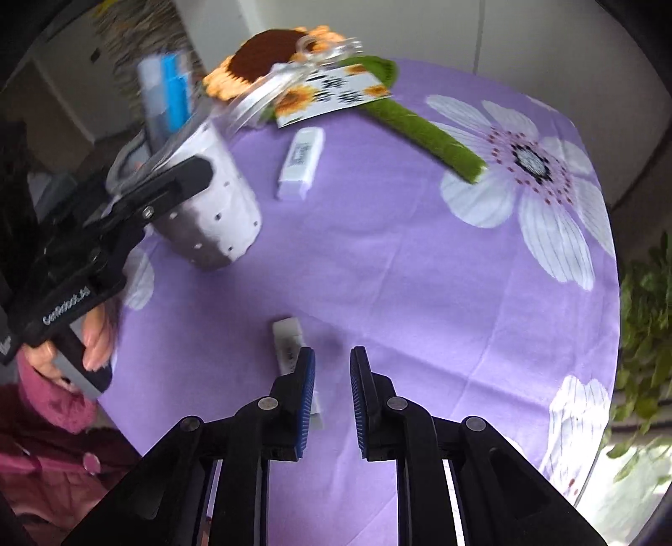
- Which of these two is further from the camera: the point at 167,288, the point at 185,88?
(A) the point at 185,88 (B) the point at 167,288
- B
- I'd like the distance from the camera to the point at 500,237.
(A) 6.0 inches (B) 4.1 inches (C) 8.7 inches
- A
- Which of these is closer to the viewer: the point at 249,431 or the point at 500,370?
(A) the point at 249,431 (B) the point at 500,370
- A
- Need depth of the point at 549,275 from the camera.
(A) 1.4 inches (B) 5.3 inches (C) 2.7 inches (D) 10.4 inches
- B
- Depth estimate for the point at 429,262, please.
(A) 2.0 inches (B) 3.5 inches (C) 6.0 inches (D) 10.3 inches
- C
